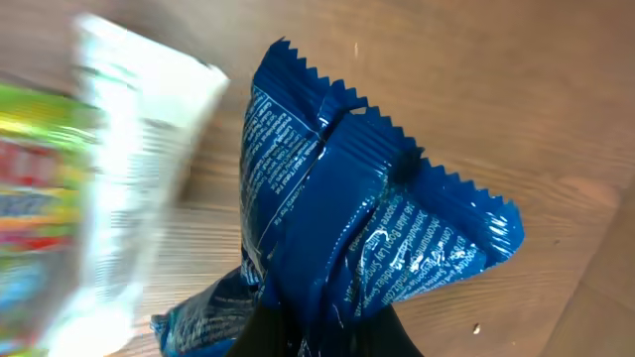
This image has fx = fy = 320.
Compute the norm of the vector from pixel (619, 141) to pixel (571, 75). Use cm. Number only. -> 20.2
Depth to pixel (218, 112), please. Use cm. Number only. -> 21.4
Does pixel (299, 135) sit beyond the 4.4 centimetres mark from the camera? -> yes
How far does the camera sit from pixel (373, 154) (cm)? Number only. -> 7.3
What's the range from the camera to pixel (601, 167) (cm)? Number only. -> 48.4
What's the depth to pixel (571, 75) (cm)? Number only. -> 36.9
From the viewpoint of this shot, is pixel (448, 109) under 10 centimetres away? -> no
